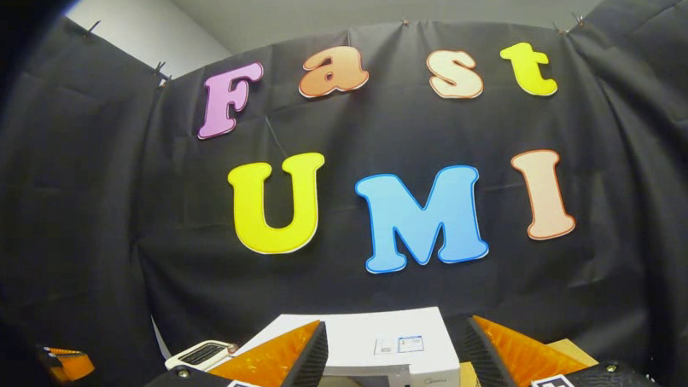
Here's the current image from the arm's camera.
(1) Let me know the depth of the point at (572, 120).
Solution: 648mm
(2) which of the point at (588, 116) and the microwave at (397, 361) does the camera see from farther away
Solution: the point at (588, 116)
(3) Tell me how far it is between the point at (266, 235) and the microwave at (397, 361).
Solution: 534mm
